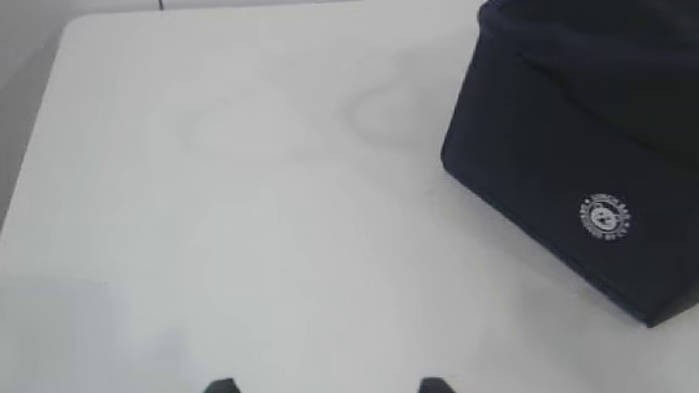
To grasp the white round logo, what opening width is needed?
Options: 1.8cm | 1.1cm | 3.0cm | 0.7cm
3.0cm
